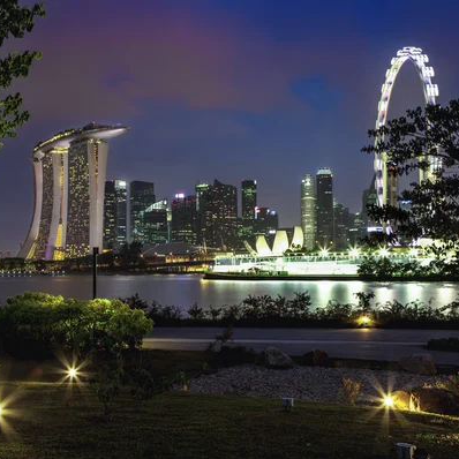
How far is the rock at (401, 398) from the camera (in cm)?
851.6
